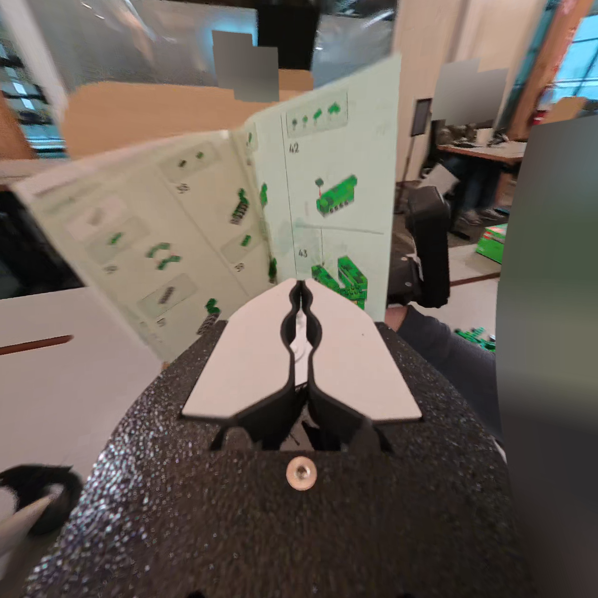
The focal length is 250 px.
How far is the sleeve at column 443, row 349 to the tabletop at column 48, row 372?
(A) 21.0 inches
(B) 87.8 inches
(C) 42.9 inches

A

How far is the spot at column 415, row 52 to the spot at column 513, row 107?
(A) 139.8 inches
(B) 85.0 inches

B

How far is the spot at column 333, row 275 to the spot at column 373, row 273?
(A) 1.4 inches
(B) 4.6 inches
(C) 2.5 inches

A

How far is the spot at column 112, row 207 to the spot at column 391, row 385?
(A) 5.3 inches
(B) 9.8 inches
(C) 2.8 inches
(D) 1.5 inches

B

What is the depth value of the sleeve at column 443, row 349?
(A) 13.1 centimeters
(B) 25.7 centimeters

B

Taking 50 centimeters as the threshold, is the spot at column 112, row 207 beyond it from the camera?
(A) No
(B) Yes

A

